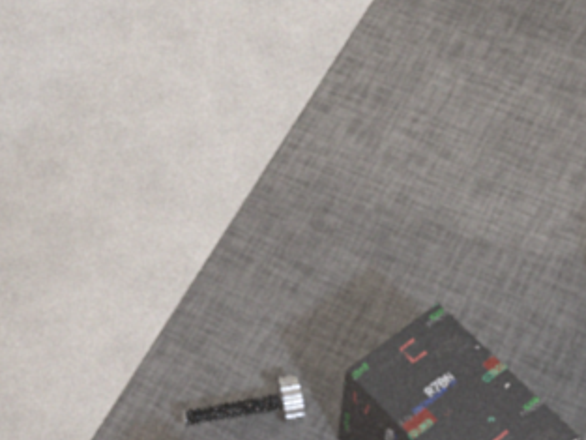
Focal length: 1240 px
* **distance from camera to the bolt at 257,405:** 74.5 centimetres.
* **distance from camera to point 425,141:** 88.4 centimetres.
* **point 470,360 distance from viewpoint:** 68.4 centimetres.
* **depth of point 111,115:** 169.5 centimetres.
* **closest between point 483,401 and point 545,90:** Point 483,401.
